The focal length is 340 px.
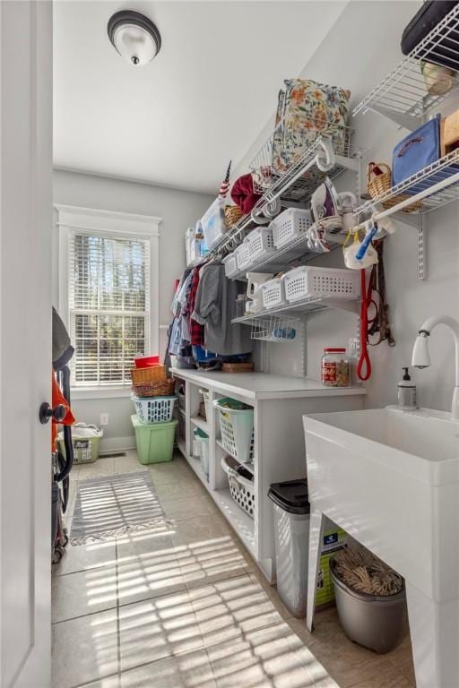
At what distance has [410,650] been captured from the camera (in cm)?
114

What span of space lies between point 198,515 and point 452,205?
81.7 inches

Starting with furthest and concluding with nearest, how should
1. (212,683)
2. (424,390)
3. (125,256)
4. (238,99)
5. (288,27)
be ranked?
(125,256) > (238,99) > (288,27) > (424,390) > (212,683)

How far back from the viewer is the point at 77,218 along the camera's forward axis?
133 inches

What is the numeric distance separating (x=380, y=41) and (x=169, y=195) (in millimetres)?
2589

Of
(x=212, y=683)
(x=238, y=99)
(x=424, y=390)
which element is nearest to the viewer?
(x=212, y=683)

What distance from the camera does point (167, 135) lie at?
9.14ft

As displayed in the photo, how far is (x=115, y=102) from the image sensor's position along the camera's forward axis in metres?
2.42

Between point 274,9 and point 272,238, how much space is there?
1.15 meters

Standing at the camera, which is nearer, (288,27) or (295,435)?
(295,435)

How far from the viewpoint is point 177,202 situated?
12.3 ft

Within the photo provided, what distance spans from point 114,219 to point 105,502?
2.68m

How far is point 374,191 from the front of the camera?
4.03 feet

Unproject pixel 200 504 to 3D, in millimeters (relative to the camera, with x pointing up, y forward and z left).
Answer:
(-1081, 2260, 196)

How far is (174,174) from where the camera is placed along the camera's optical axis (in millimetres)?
3396

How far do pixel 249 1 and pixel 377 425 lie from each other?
2.16m

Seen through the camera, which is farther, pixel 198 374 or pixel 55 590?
pixel 198 374

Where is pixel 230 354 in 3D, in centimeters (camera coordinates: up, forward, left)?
(-8, 271, -1)

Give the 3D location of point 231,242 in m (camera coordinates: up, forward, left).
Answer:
(0.77, 2.56, -0.02)

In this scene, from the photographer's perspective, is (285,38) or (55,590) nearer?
(55,590)

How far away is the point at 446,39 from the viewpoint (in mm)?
922

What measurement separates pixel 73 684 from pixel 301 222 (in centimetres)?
199

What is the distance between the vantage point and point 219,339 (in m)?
2.67
